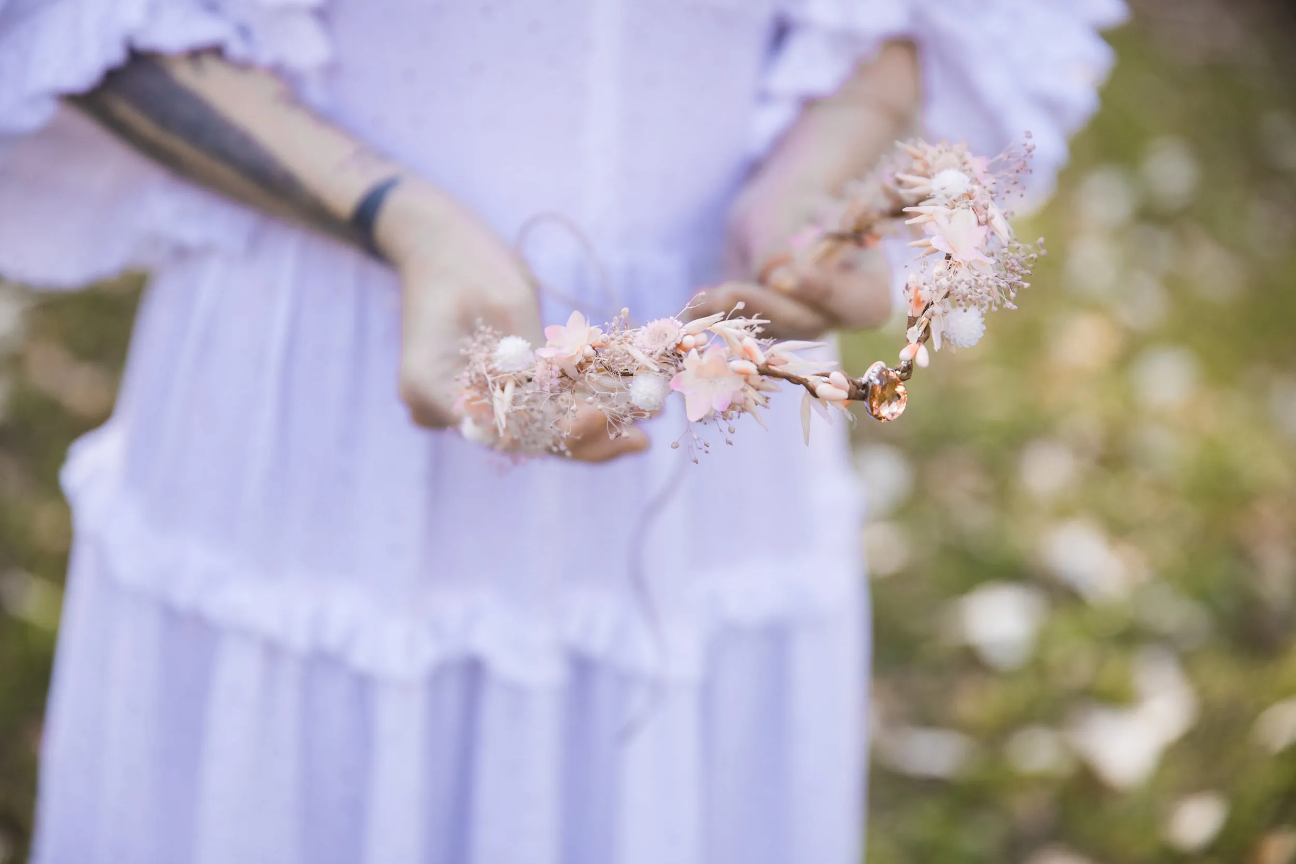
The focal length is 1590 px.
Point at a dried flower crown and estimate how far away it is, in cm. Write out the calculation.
Position in the image: (737, 348)
Opposite edges: (463, 430), (1007, 228)
Span in pixels = √((1007 − 463)² + (430 − 228)²) = 580 px
Physical span ≈ 18.0 cm
Distance = focal length × physical span / span in pixels = 1590 × 18.0 / 580 = 49.3 cm
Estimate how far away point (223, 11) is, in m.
0.623
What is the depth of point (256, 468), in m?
0.669
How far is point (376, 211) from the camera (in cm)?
61.2
